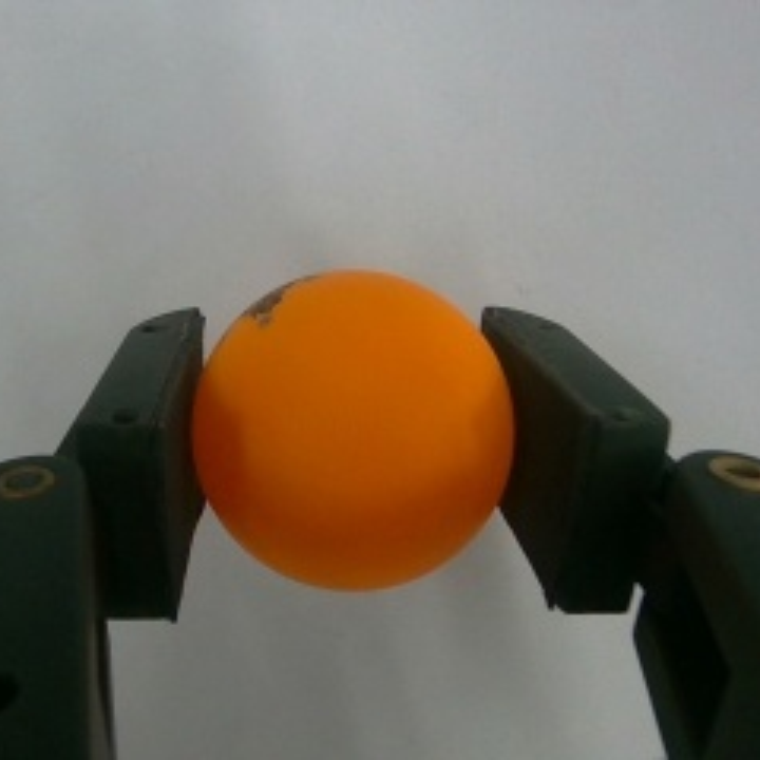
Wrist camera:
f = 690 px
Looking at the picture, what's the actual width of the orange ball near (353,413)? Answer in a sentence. A grasp on the orange ball near (353,413) requires a jaw opening of about 4.1cm.
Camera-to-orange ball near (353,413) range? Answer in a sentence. Relative to the camera, the orange ball near (353,413) sits at a depth of 8.2cm.
